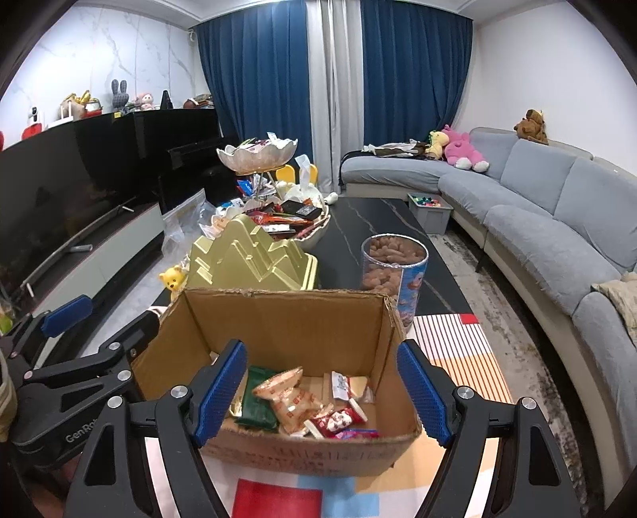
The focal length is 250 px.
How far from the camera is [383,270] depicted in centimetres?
31.1

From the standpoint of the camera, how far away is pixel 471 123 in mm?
2007

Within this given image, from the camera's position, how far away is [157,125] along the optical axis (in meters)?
1.323

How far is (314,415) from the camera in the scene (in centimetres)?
24.7

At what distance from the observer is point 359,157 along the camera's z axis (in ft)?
6.048

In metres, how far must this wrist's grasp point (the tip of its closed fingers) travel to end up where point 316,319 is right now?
0.128

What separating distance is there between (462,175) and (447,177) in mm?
135

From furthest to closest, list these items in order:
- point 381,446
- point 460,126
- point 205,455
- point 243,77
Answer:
1. point 460,126
2. point 243,77
3. point 205,455
4. point 381,446

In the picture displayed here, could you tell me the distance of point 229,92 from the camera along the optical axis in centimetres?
194.2

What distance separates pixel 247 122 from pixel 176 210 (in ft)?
7.293

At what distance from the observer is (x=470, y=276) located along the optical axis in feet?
3.810

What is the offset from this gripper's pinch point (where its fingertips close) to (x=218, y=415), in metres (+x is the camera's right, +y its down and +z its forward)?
(-0.040, 0.016, -0.054)

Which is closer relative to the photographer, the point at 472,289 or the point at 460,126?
the point at 472,289

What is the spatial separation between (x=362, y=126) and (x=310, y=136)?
21.51 inches

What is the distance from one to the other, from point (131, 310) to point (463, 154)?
8.933ft

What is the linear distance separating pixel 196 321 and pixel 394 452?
260mm

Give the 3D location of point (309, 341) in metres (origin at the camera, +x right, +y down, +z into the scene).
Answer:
(-0.015, 0.078, 0.277)

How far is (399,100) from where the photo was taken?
1.981 m

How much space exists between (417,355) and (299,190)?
769mm

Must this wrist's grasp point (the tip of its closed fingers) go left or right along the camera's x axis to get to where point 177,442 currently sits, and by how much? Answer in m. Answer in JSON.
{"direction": "left", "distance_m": 0.042}

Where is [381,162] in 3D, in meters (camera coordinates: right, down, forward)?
(0.456, -0.863, 1.721)

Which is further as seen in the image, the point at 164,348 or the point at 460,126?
the point at 460,126

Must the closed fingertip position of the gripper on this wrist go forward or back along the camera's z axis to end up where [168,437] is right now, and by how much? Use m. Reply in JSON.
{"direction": "back", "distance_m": 0.080}

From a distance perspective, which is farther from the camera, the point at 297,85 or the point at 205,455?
the point at 297,85

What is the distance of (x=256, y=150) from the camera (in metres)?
0.455

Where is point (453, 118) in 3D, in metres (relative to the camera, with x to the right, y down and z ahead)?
(1.441, -1.715, 2.013)

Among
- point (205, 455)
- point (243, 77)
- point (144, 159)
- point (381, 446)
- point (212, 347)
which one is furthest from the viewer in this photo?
point (243, 77)
